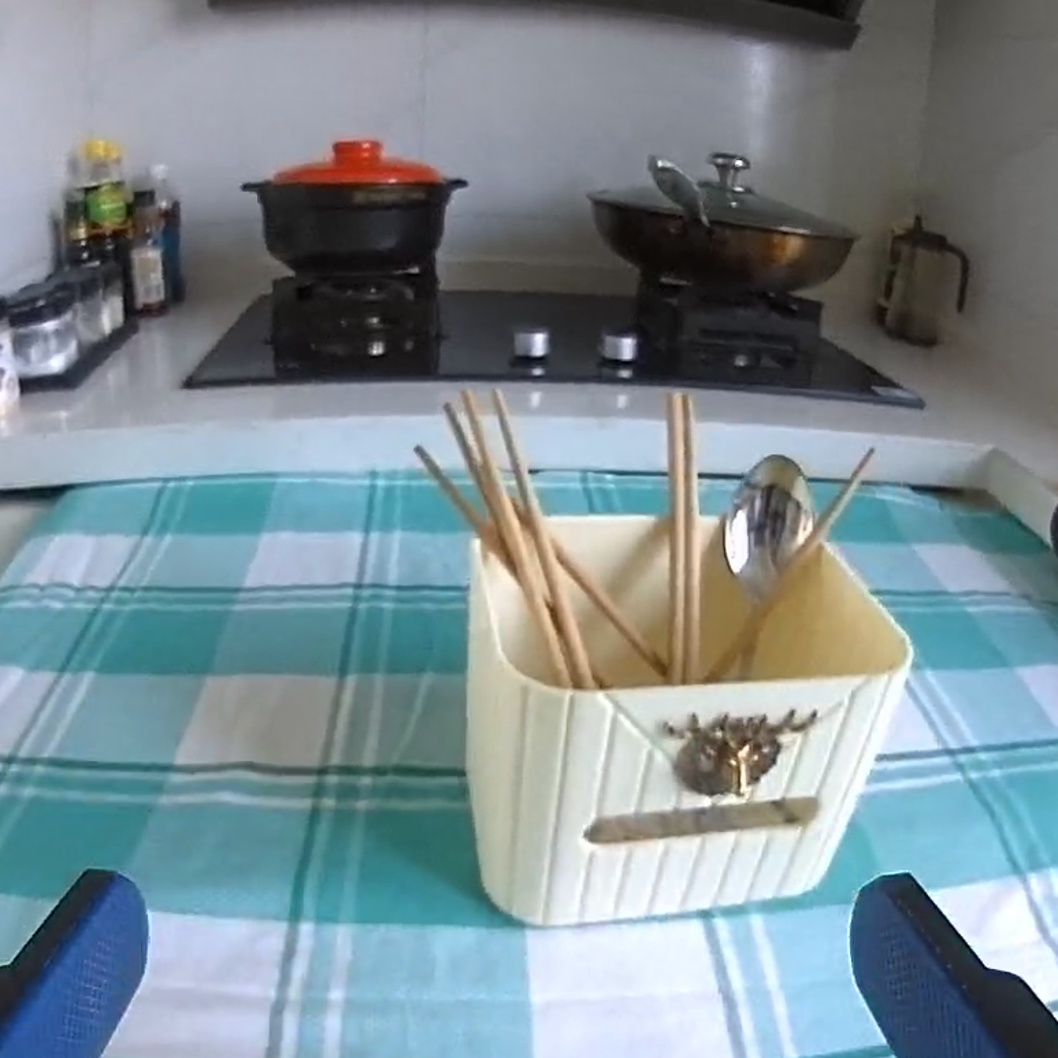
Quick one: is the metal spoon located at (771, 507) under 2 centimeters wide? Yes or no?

no

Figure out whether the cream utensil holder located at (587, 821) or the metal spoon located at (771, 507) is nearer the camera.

the cream utensil holder

